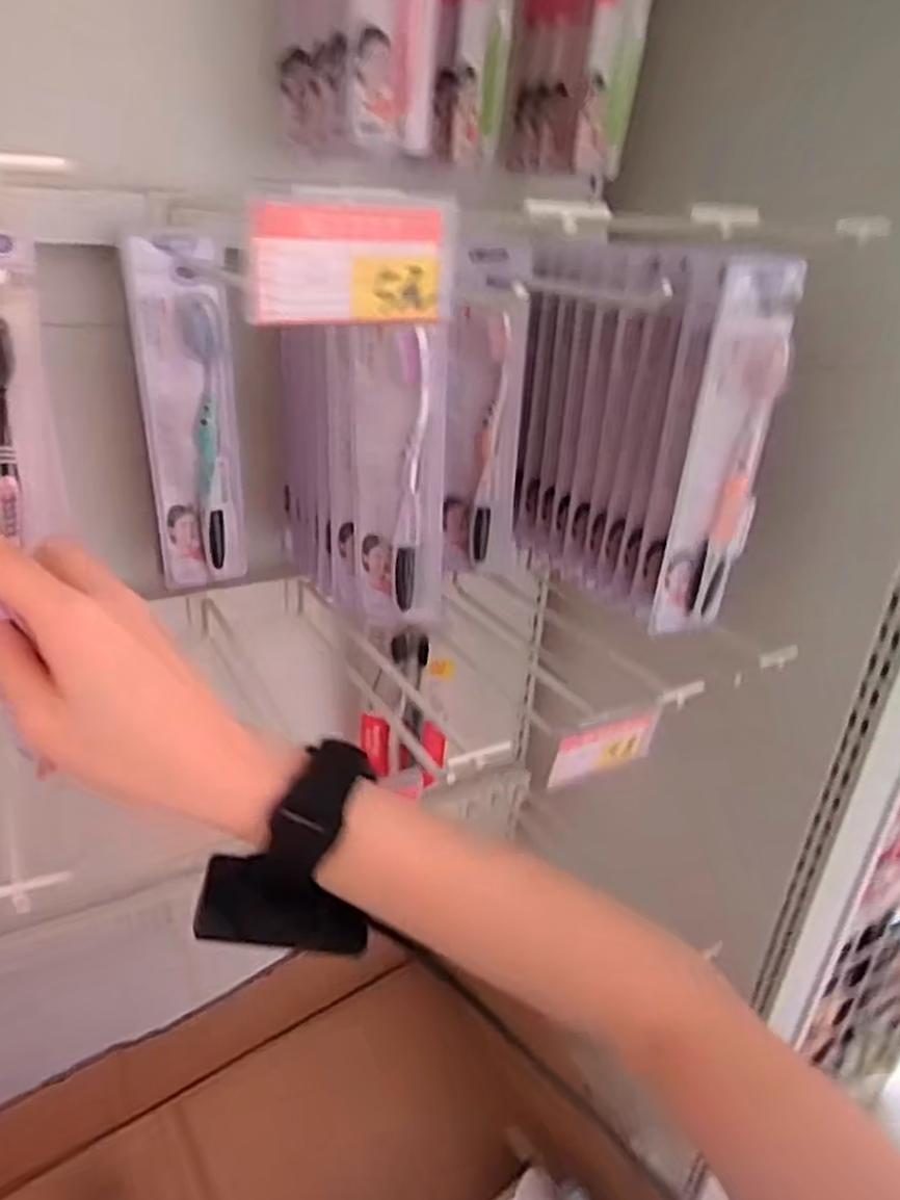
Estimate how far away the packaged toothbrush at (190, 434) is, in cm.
53.4
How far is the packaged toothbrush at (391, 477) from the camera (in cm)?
49.6
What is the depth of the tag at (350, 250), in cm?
28.4
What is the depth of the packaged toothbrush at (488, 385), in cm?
56.7
